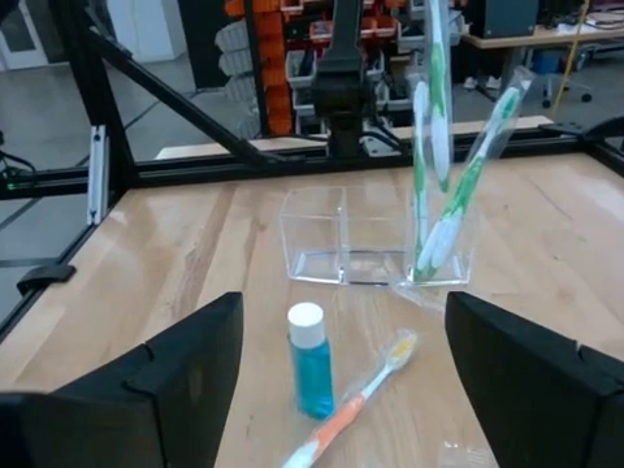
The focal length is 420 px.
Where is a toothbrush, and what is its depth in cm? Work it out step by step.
Pixel: (441, 239)
Endpoints: (422, 278), (517, 89)
Apparent size = sqrt((517 - 422)^2 + (278 - 89)^2) = 212 px
Real size ≈ 18.6 cm
Distance from the camera = focal length * real size / apparent size = 420 * 18.6 / 212 = 36.8 cm
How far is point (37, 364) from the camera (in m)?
0.364
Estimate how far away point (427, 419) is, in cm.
28.8
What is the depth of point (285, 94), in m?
2.478
